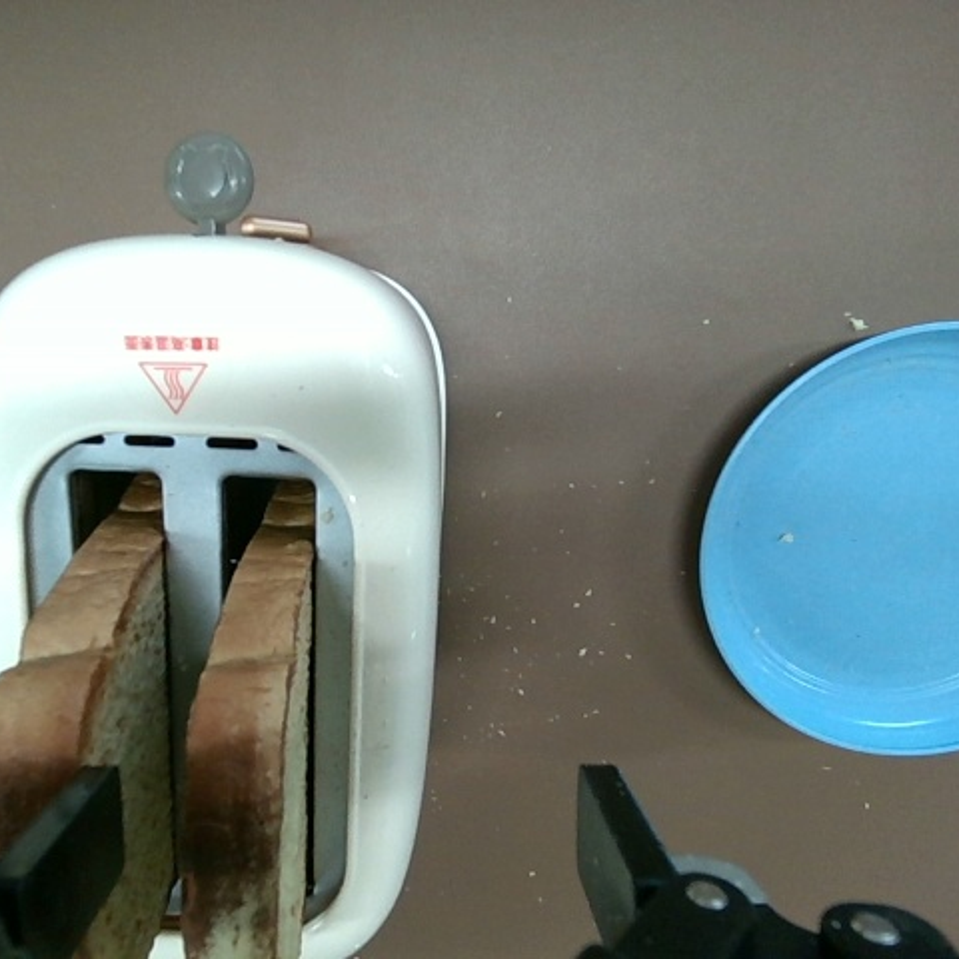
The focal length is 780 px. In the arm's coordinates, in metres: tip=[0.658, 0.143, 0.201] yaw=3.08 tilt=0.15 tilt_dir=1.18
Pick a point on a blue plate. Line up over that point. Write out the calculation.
Blue plate: at (882, 540)
Spot straight below the gripper: (370, 678)
Offset right in the image ≈ 0.223 m
Offset up in the image ≈ -0.011 m (as if seen from straight overhead; perspective puts the point's pixel above the landing spot)
Image right, in the arm's axes = (cos(yaw), sin(yaw)) = (cos(3.08), sin(3.08)) = (-0.998, 0.062)
Image up, in the arm's axes = (-sin(yaw), cos(yaw)) = (-0.062, -0.998)
Move = offset right · image right + offset up · image up = 0.223 · (-0.998, 0.062) + (-0.011) · (-0.062, -0.998) = (-0.222, 0.025) m
Goal = tip + move = (0.658, 0.143) + (-0.222, 0.025) = (0.436, 0.168) m
Distance to move = √((-0.222)² + 0.025²) = 0.223 m
Already lined up (within 0.02 m)? 0.223 ≥ 0.02, so no
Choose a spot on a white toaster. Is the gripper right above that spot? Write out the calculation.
White toaster: at (394, 500)
Spot straight below the gripper: (370, 678)
Offset right in the image ≈ 0.007 m
Offset up in the image ≈ 0.049 m
Image right, in the arm's axes = (cos(yaw), sin(yaw)) = (cos(3.08), sin(3.08)) = (-0.998, 0.062)
Image up, in the arm's axes = (-sin(yaw), cos(yaw)) = (-0.062, -0.998)
Move = offset right · image right + offset up · image up = 0.007 · (-0.998, 0.062) + 0.049 · (-0.062, -0.998) = (-0.010, -0.048) m
Goal = tip + move = (0.658, 0.143) + (-0.010, -0.048) = (0.648, 0.095) m
Distance to move = √((-0.010)² + (-0.048)²) = 0.049 m
Lined up (within 0.02 m)? 0.049 ≥ 0.02, so no
